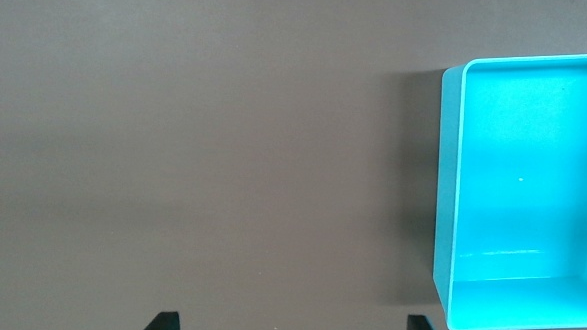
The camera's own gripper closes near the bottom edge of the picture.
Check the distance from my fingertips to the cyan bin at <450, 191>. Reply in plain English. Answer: Roughly 34.2 centimetres.
